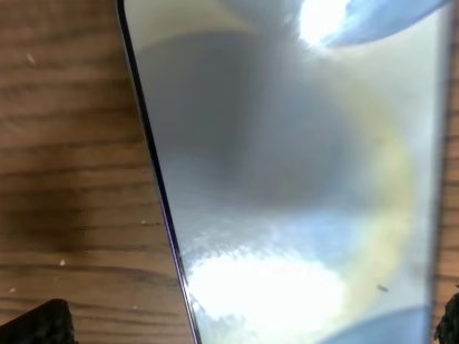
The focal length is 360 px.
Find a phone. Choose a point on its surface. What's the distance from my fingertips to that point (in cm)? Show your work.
Where the fingertips would meet: at (245, 320), depth ≈ 9.5 cm
Phone: at (293, 192), depth ≈ 10.4 cm
Ahead = object depth - fingertip depth = 10.4 - 9.5 = 0.9 cm
Right of the fingertips ≈ 1.4 cm
Down from the fingertips ≈ -3.4 cm
Straight-line distance = √(ahead² + right² + down²) = √(0.9² + 1.4² + (-3.4)²) = 3.8 cm
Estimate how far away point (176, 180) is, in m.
0.102
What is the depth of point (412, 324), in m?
0.124
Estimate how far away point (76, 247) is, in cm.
10.8
